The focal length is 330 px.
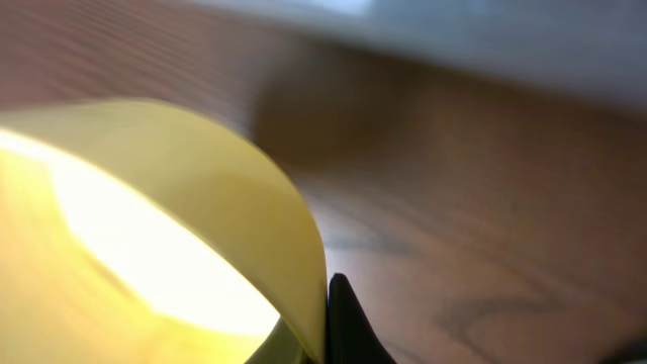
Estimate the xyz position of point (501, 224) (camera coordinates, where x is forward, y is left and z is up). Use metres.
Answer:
(0.182, -0.101, -0.025)

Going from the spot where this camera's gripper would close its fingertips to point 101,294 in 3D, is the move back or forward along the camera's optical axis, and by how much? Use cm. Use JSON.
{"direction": "forward", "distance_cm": 2.7}

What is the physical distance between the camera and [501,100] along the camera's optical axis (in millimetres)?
169

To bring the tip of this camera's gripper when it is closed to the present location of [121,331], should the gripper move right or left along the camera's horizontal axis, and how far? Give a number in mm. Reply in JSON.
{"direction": "left", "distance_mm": 73}

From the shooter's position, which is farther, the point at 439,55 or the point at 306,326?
the point at 439,55

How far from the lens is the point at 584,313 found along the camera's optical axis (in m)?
0.185

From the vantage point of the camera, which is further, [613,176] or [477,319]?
[477,319]

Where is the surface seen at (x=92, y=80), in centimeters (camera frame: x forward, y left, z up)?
(20.5, 14.4, 6.3)

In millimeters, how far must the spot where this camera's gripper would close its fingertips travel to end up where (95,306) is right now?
86

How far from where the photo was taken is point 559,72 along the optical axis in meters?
0.161

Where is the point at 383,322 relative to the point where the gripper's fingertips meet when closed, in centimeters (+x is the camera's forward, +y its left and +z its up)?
(11.2, -4.0, -5.5)

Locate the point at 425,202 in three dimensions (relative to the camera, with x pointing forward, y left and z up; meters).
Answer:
(0.187, -0.059, -0.013)

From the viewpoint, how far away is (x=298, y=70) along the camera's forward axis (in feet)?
0.599

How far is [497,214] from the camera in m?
0.181

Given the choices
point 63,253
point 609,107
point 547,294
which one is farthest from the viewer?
point 547,294

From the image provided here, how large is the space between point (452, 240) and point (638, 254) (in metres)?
0.095

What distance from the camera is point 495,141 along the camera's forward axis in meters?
0.173

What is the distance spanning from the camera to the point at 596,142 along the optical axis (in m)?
0.165

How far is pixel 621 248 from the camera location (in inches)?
6.86

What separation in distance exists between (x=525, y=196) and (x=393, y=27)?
0.376 ft

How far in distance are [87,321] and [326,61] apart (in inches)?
6.20

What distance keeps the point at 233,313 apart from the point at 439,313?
13.2 cm

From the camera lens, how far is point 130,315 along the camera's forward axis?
0.408ft

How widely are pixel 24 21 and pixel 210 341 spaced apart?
22.8cm

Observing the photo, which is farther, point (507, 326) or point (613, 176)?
point (507, 326)

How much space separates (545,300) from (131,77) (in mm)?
279

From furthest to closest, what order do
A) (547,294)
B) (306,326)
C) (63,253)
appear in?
(547,294) > (63,253) > (306,326)
